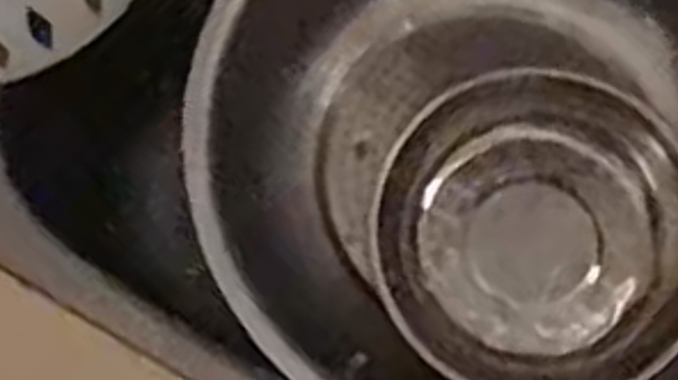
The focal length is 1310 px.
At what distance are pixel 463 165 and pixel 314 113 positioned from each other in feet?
0.27

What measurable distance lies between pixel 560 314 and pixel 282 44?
196 mm

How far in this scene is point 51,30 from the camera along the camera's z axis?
540 mm

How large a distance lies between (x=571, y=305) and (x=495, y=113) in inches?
4.15

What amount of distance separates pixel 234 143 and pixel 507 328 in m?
0.17

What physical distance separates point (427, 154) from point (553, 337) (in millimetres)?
111

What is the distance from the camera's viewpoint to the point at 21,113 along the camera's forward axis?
600mm

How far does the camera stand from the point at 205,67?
2.009 ft

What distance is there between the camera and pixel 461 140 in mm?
666

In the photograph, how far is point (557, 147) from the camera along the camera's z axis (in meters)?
0.67

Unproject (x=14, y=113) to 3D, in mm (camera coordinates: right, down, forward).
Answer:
(-147, -35, 599)

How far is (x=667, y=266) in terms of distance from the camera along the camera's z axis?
65.3 centimetres

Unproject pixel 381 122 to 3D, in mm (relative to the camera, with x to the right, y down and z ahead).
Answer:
(23, -37, 708)

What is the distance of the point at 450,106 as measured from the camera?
66.2 cm

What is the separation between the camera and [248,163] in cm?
63.9

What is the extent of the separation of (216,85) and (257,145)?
0.128 feet

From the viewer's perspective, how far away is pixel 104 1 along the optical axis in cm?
54.8

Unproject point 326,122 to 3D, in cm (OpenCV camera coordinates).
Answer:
(-0.6, -3.5, 68.5)
